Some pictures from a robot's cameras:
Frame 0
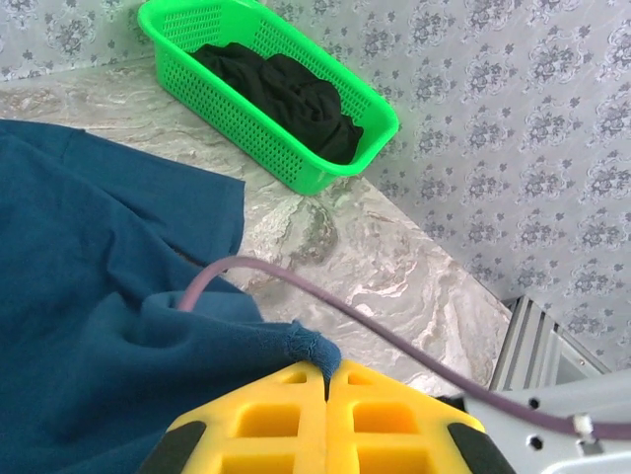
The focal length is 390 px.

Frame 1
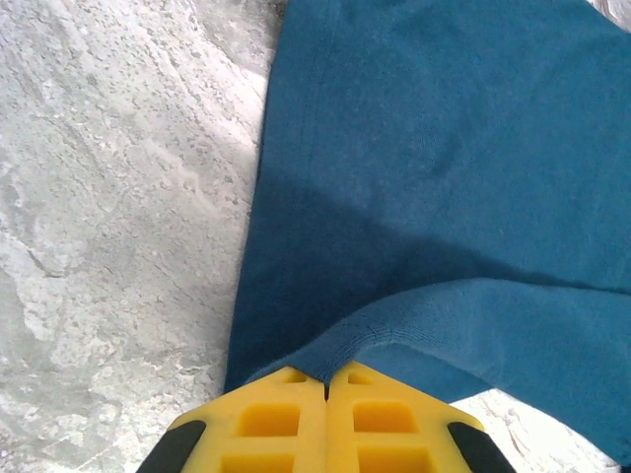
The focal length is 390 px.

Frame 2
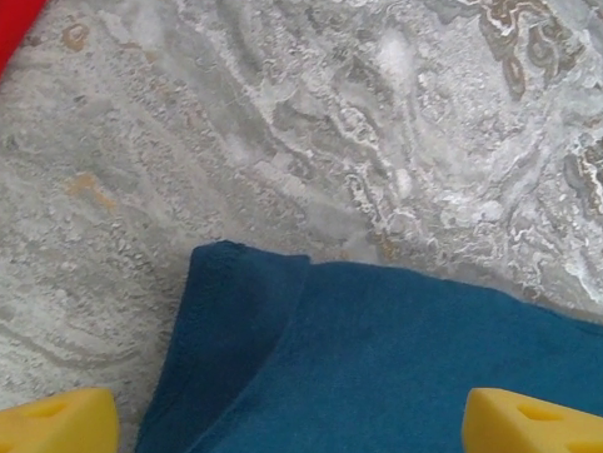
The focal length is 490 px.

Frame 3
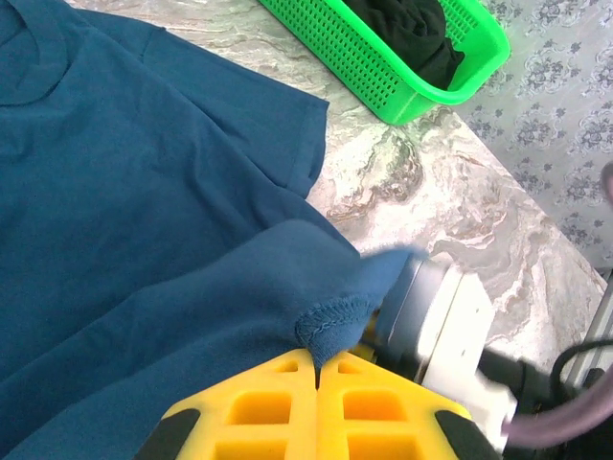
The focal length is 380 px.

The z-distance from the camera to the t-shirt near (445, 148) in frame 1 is 23.7 cm.
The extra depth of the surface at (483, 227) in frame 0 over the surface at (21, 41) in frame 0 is 20.7 cm.
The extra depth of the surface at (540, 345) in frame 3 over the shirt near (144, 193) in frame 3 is 11.8 cm.
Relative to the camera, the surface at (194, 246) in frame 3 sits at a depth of 31.3 cm.
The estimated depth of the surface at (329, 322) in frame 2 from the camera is 16.2 cm.
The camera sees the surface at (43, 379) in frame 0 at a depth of 31.2 cm.
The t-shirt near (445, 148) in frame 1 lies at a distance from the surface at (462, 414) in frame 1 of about 19.9 cm.
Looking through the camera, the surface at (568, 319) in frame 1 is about 26.8 cm away.
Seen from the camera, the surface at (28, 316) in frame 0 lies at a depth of 33.2 cm.
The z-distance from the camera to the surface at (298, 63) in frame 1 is 18.9 cm.
